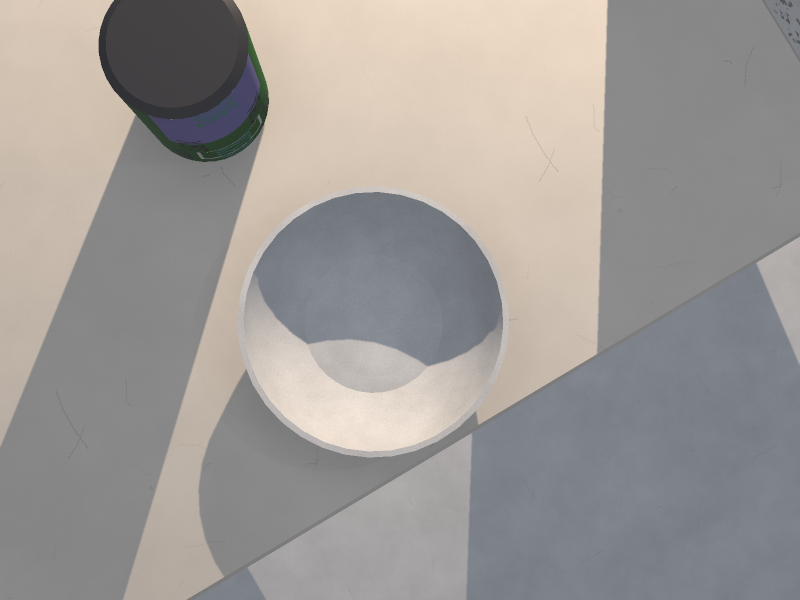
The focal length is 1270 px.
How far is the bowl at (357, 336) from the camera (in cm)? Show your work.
Real size ≈ 13.5 cm
Edges: (277, 417), (468, 226)
Size in pixels = sqrt((468 - 277)^2 + (417 - 226)^2) = 270 px
Depth = focal length * real size / size in pixels = 1270 * 13.5 / 270 = 63.5 cm
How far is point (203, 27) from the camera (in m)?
0.557
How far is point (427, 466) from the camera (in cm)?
146.1
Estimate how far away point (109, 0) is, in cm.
68.0
